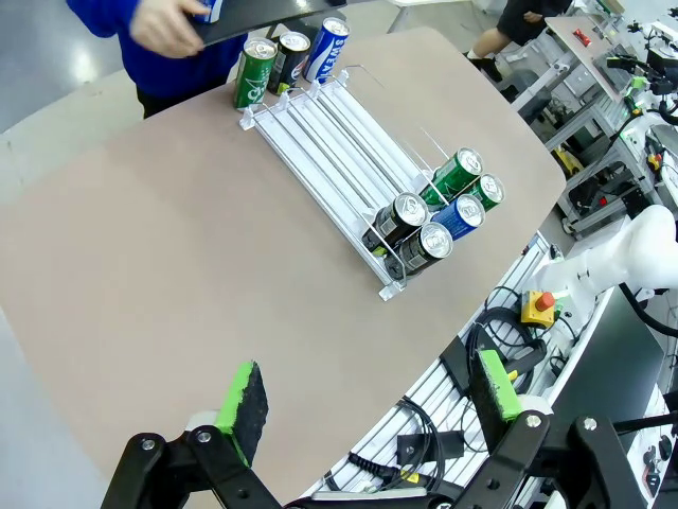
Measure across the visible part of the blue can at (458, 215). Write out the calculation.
Actual size: about 4.7 cm
Edges: (450, 204), (470, 230)
Size in the image = sqrt((470 - 450)^2 + (230 - 204)^2) = 33 px
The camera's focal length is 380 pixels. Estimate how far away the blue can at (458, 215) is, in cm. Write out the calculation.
Distance = focal length * actual size / size in the image = 380 * 4.7 / 33 = 54.1 cm
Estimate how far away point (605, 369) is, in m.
0.840
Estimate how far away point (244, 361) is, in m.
0.487
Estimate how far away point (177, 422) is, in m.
0.429
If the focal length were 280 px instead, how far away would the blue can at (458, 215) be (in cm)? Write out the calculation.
Distance = focal length * actual size / size in the image = 280 * 4.7 / 33 = 39.9 cm
